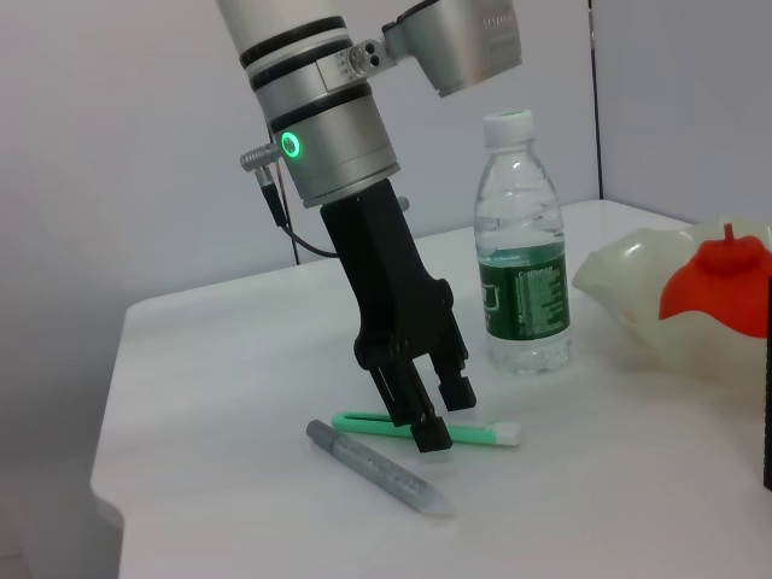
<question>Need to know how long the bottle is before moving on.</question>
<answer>~17.9 centimetres.</answer>
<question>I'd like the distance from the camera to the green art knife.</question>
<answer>~43.4 centimetres.</answer>
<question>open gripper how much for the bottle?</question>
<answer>~5.8 centimetres.</answer>
